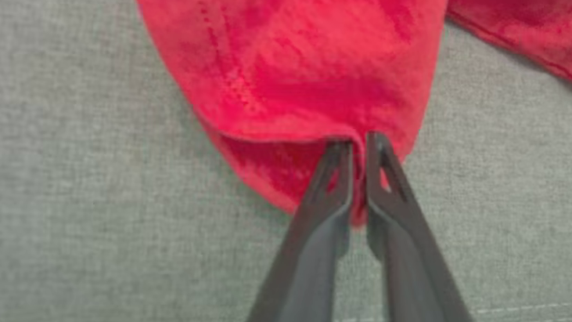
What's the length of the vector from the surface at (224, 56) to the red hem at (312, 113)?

2.9 centimetres

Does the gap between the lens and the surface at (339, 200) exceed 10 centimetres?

No

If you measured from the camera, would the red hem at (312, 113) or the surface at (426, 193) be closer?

The red hem at (312, 113)

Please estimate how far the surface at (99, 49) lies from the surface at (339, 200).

9.7 centimetres

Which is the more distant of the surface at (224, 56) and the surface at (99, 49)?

The surface at (99, 49)

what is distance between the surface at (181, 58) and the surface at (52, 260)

6.8 centimetres

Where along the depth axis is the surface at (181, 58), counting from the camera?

10.4 centimetres

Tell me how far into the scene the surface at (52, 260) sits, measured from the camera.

11.8 centimetres

